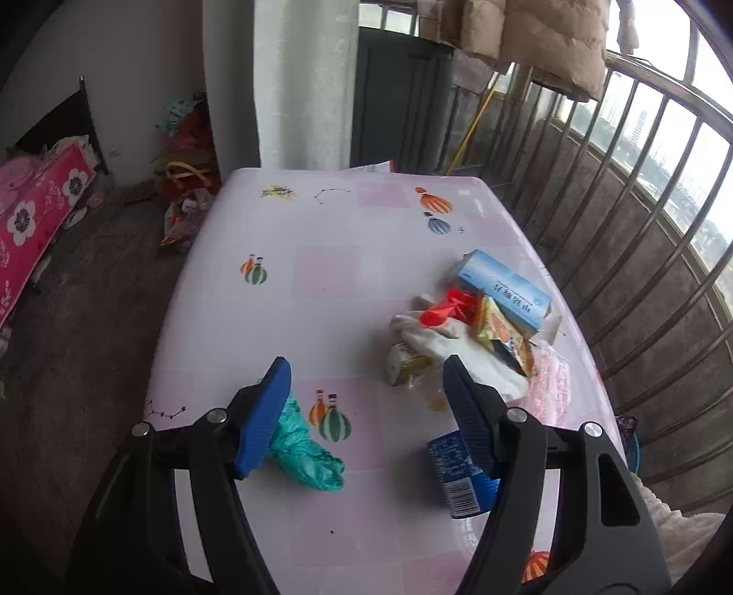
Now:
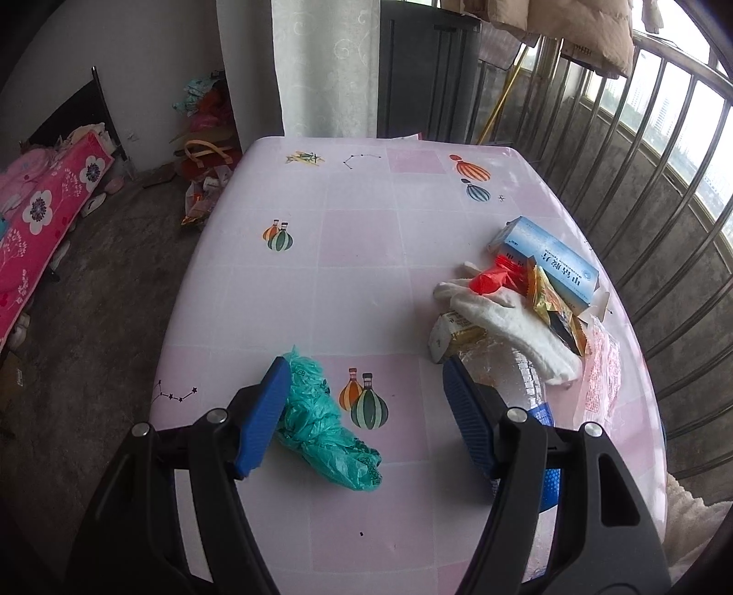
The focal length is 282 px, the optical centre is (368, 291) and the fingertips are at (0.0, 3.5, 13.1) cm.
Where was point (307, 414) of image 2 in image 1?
[280, 429]
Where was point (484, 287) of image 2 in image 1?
[430, 321]
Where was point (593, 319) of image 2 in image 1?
[541, 342]
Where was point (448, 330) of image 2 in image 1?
[399, 358]
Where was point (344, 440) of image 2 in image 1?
[313, 450]
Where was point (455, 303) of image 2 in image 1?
[405, 335]
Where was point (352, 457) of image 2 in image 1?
[319, 463]
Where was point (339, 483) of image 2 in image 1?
[308, 485]
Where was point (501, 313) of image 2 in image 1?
[444, 344]
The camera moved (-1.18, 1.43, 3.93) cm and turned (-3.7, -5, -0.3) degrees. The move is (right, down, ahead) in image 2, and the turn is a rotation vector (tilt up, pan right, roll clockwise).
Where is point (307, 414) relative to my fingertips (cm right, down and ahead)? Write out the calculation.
Match in image 1: (280, 429)
Lens distortion: too large to triangulate
Depth ≈ 16.5 cm
Right of the camera ≈ -3.9 cm
Down from the camera ≈ 7.9 cm
From the fingertips = (right, down, depth) − fingertips = (-3.9, 7.9, 16.5) − (0.0, 3.5, 13.1) = (-3.9, 4.4, 3.4) cm
Would closing now pinch that exact spot? no
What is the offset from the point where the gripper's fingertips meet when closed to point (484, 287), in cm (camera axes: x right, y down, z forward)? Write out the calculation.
Match in image 1: (430, 321)
Lens distortion: too large to triangulate
Depth ≈ 20.5 cm
Right of the camera ≈ 8.9 cm
Down from the camera ≈ -0.4 cm
From the fingertips = (right, down, depth) − fingertips = (8.9, -0.4, 20.5) − (0.0, 3.5, 13.1) = (8.9, -3.9, 7.4) cm
Would closing now pinch that exact spot? no
